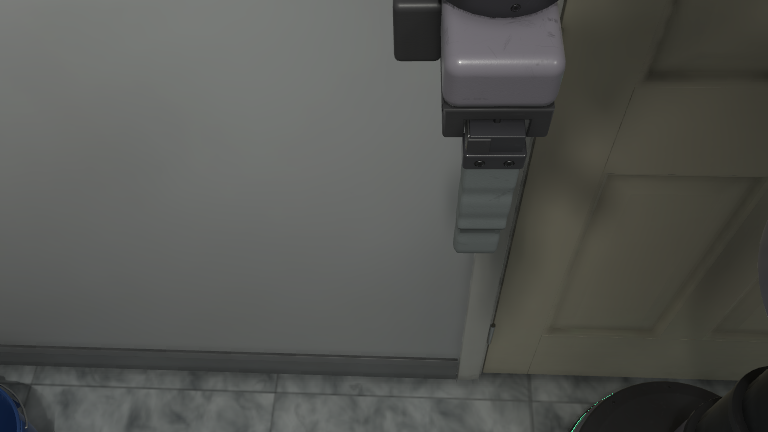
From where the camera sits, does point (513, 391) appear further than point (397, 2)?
Yes

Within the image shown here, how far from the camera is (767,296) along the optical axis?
663 mm

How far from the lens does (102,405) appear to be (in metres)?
1.712

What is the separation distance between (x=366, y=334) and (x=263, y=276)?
314 mm

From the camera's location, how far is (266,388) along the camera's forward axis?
5.641 ft

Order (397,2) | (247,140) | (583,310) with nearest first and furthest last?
(397,2)
(247,140)
(583,310)

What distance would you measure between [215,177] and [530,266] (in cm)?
56.2

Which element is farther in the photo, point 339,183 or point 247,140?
point 339,183

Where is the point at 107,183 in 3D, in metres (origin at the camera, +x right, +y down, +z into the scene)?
(-0.422, -0.050, 1.098)

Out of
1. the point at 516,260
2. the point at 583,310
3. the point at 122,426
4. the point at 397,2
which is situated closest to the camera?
the point at 397,2

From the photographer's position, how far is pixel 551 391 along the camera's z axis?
5.546ft

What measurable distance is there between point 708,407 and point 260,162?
0.786 m

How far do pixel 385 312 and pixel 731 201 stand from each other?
67.1 cm

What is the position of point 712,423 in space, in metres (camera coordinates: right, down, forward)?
(0.471, 0.298, 1.031)

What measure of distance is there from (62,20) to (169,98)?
15.6cm

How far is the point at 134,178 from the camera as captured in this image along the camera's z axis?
42.65 inches

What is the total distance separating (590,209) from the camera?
1104 mm

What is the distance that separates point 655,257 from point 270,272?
2.226 feet

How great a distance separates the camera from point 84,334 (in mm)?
1620

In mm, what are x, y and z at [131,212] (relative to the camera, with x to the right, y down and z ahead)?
(-410, -6, 1166)

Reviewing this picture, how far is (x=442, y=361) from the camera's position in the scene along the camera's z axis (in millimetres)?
1636

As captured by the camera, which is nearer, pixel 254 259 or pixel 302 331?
pixel 254 259

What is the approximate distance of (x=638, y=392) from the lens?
1412 millimetres
